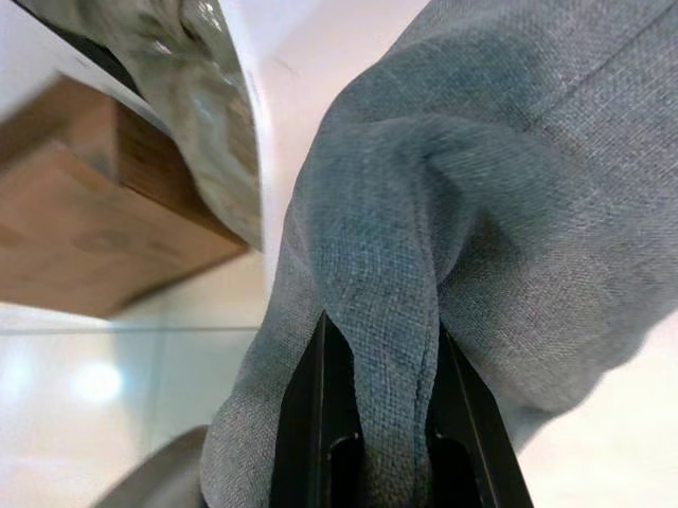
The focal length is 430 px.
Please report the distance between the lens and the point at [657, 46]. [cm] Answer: 8.0 centimetres.
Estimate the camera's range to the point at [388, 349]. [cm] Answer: 6.6 centimetres.
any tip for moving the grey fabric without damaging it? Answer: lift gently, don't yank or snag it
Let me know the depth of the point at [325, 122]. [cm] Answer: 9.3 centimetres.
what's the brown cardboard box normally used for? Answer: packing and storing things
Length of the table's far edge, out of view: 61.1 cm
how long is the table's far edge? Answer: The table's far edge is 61.1 cm long.
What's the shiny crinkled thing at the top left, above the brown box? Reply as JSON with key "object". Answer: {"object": "plastic bag or wrap"}
